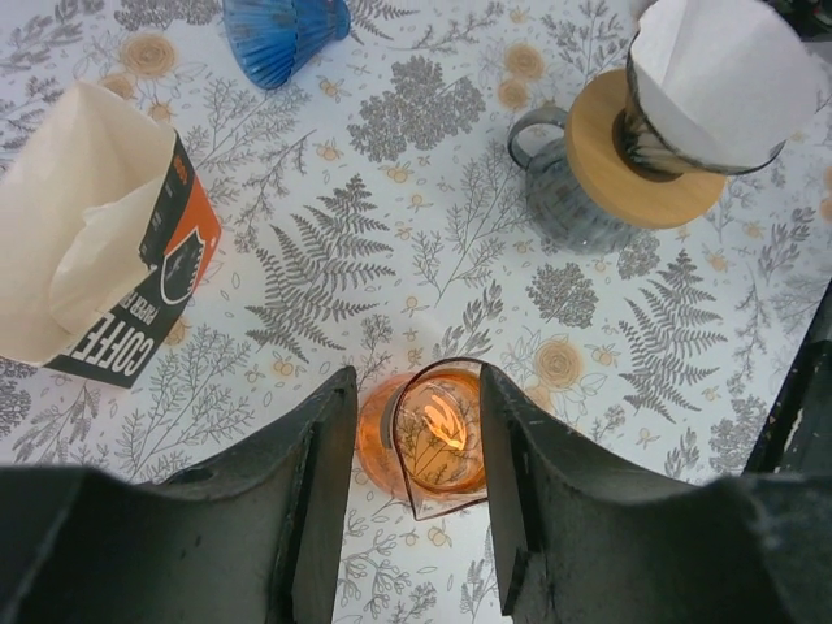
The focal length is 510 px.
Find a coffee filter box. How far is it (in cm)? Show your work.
Position in the image: (111, 226)
Edges: (26, 362), (159, 124)
Apparent span = √((159 - 26)² + (362 - 124)²) = 273 px
True span ≈ 13.0 cm
Depth = focal length · true span / apparent span = 510 · 13.0 / 273 = 24.3 cm
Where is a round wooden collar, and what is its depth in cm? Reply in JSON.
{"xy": [642, 202], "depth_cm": 33.6}
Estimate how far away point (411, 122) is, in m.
0.439
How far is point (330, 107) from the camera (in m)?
0.427
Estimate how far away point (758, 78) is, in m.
0.280
